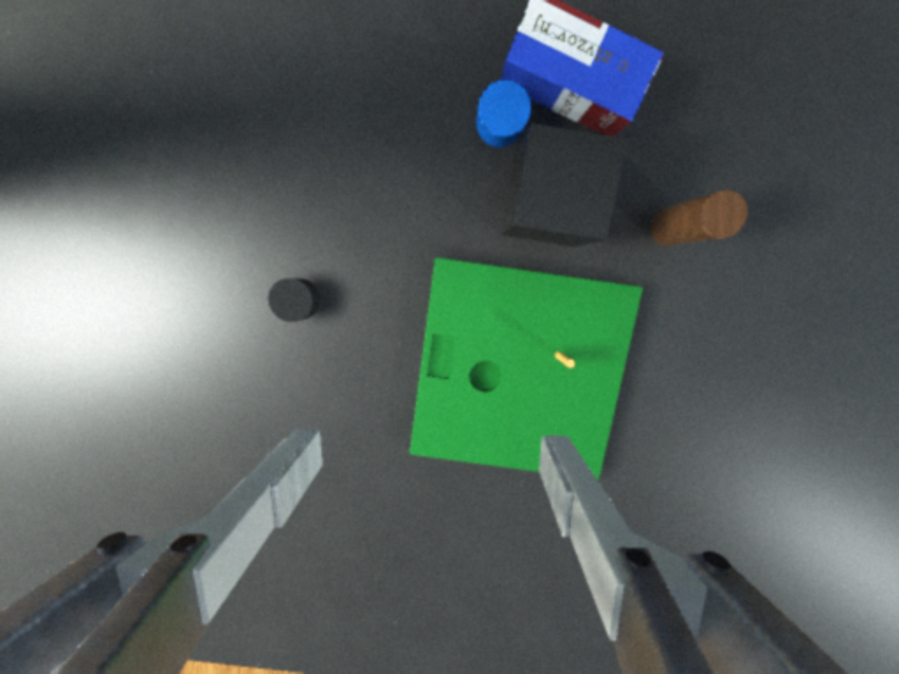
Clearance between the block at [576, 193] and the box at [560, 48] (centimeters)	2.3 centimetres
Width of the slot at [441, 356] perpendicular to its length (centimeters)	1.8 centimetres
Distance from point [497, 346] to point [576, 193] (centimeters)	11.7 centimetres
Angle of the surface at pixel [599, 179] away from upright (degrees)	90°
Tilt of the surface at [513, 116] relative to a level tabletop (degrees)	1°
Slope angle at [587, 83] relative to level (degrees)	0°
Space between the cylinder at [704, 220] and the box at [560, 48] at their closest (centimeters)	6.3 centimetres
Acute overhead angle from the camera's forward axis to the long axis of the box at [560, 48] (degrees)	69°
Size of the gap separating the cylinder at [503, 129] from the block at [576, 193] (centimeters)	0.8 centimetres
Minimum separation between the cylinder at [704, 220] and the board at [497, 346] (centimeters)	3.5 centimetres
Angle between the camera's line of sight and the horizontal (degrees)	80°
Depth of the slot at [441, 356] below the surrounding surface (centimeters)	0.4 centimetres
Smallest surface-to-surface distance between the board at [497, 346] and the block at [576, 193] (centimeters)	2.3 centimetres
